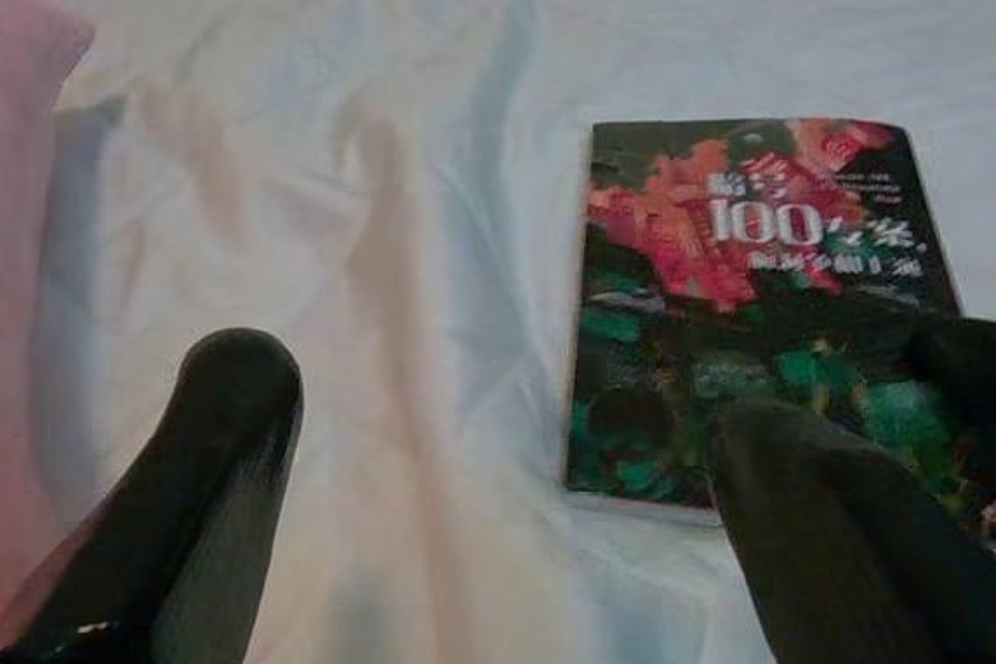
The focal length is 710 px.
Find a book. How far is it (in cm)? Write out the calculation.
Position in the image: (765, 263)
Edge pixels: (579, 310), (920, 321)
Size in pixels = √((920 - 579)² + (321 - 310)²) = 341 px
Physical size ≈ 12.7 cm
Depth = focal length × physical size / size in pixels = 710 × 12.7 / 341 = 26.4 cm
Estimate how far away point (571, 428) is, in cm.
24.9
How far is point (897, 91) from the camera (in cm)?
35.5
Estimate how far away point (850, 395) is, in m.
0.247
